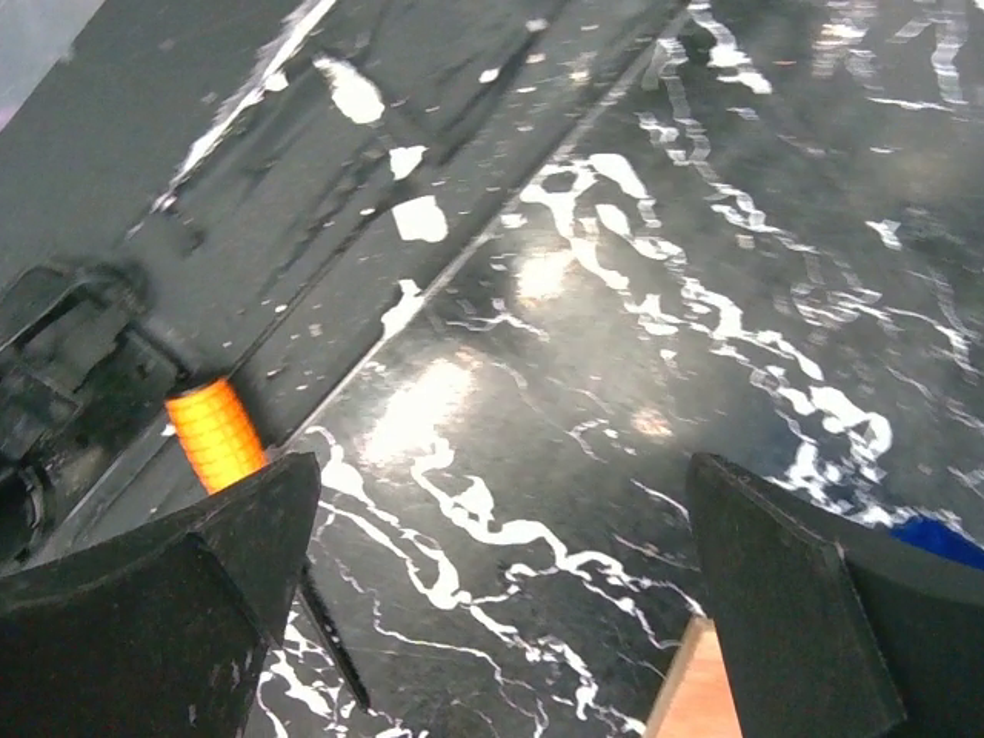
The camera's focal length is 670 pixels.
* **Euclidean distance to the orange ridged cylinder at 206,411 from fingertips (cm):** 16.0
